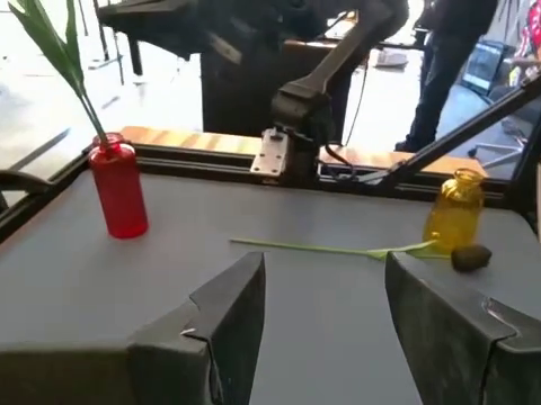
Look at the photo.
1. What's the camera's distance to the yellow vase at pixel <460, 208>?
451 millimeters
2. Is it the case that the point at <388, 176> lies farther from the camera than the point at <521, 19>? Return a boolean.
false
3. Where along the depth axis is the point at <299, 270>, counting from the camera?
448 millimeters
